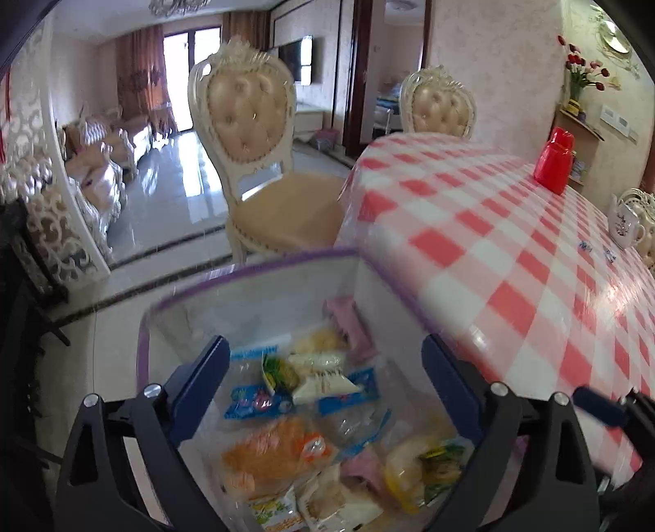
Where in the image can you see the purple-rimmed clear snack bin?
(249, 277)

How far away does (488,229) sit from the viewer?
0.31 m

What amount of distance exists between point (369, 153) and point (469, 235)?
303 mm

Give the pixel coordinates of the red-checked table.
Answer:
[511, 245]

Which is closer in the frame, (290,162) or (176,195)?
(290,162)

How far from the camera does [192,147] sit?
3.01 metres

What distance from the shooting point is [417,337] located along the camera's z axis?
232mm

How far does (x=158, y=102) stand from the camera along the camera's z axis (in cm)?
298.7

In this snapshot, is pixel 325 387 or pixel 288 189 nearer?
pixel 325 387

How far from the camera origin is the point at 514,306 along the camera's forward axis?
0.686 ft

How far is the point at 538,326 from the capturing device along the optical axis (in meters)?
0.19

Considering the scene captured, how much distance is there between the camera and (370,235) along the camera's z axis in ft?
1.01

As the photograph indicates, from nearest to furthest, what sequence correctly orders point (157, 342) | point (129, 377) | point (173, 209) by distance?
1. point (157, 342)
2. point (129, 377)
3. point (173, 209)

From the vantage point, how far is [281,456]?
0.567 feet

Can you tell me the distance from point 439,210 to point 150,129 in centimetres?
439.8

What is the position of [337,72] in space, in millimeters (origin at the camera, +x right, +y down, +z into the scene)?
(127, -2218, 2201)

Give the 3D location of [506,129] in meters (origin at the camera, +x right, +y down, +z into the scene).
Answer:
(1.113, -0.870, 1.085)

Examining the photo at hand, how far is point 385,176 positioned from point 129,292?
4.666 ft

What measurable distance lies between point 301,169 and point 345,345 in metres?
2.31
